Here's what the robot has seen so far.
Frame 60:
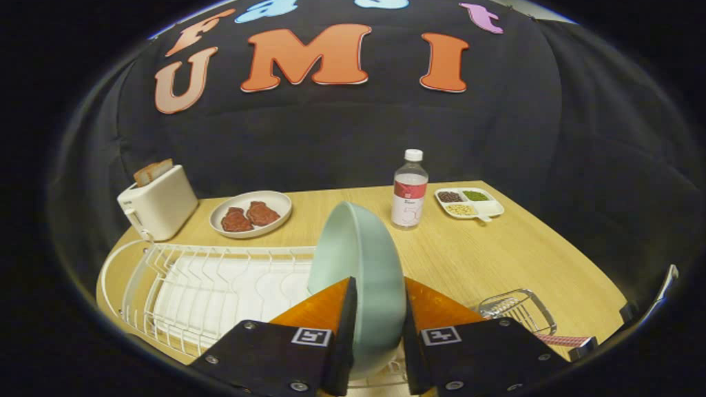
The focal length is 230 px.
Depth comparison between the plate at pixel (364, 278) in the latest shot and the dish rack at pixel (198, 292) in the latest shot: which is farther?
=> the dish rack
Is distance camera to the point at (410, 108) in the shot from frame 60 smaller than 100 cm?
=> yes
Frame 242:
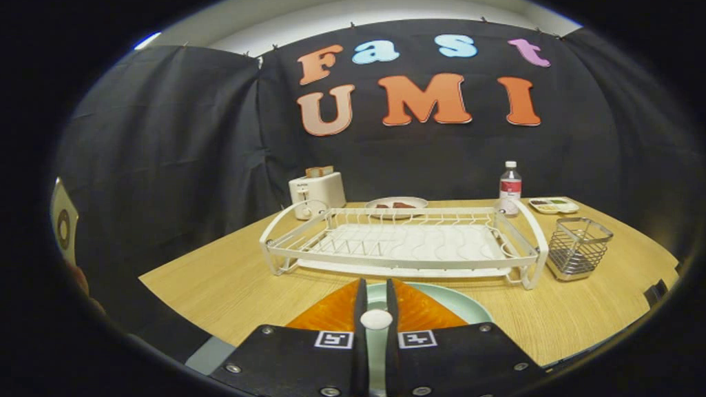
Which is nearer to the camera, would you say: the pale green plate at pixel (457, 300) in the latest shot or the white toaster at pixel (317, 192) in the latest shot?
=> the pale green plate
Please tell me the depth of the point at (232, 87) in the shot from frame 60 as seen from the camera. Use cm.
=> 51 cm
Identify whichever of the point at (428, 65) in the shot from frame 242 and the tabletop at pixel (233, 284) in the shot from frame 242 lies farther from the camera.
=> the point at (428, 65) in the shot from frame 242
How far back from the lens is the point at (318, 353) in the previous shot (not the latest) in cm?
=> 6 cm
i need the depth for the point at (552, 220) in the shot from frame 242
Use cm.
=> 44 cm
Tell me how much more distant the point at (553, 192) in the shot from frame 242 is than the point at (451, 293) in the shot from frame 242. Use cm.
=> 41 cm
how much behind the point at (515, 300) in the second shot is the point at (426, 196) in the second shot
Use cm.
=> 64 cm
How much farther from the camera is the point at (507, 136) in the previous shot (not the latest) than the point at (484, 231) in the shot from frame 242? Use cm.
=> 16 cm
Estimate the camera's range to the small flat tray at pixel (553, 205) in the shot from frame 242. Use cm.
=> 51 cm
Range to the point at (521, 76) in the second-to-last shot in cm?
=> 50 cm
